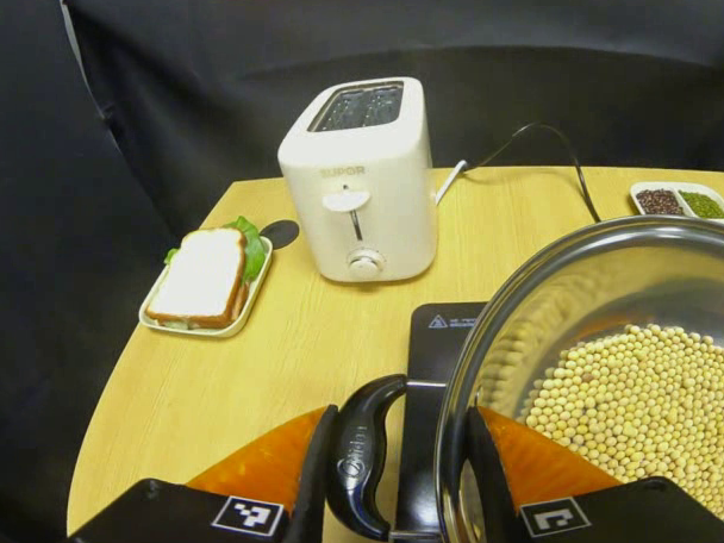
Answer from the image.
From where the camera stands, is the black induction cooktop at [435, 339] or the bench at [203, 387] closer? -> the black induction cooktop
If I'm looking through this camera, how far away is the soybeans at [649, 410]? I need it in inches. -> approx. 6.1 in
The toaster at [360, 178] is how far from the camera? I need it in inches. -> approx. 10.7 in
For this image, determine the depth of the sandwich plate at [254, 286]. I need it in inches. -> approx. 14.5 in
